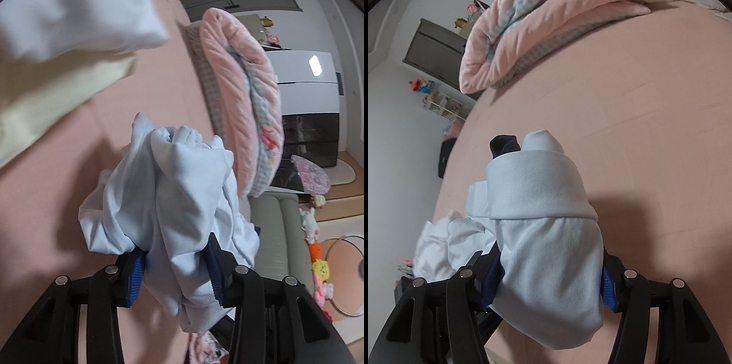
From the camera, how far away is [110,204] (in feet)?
0.295

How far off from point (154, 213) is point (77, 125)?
10.8 cm

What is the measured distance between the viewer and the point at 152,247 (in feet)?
0.318

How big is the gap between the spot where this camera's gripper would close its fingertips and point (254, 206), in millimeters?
1490

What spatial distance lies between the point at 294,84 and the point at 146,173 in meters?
2.130

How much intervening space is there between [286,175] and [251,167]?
6.311 ft

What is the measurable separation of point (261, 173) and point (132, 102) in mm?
756

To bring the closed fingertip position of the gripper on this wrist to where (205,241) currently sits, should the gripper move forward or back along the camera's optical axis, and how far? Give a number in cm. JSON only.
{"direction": "back", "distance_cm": 3.4}

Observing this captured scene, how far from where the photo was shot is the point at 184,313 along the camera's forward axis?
0.359 feet

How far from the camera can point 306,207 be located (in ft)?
4.658

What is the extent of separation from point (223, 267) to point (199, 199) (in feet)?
0.125

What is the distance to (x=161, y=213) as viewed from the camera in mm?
94

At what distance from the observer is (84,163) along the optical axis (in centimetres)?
13.2

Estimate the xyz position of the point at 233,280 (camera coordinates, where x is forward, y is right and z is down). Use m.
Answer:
(0.071, 0.026, 0.048)

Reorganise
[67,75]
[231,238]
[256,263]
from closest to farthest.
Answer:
[67,75], [231,238], [256,263]

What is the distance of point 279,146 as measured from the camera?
0.717m

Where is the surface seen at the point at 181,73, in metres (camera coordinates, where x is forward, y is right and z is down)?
(0.428, 0.001, -0.319)

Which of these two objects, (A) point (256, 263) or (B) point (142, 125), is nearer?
(B) point (142, 125)

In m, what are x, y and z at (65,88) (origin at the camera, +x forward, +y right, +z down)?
(0.065, -0.061, -0.051)

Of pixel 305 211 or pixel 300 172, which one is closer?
pixel 305 211

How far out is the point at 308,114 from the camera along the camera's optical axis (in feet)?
5.155

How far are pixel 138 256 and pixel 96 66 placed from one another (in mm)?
115

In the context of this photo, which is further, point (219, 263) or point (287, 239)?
point (287, 239)

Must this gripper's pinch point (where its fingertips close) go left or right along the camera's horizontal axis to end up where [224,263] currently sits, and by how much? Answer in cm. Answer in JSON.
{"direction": "right", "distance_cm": 2.7}

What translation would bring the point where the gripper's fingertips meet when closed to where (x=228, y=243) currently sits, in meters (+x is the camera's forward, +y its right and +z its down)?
(-0.013, 0.038, 0.003)

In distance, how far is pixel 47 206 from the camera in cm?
9.5

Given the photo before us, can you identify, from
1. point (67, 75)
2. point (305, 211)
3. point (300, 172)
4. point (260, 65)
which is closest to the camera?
point (67, 75)
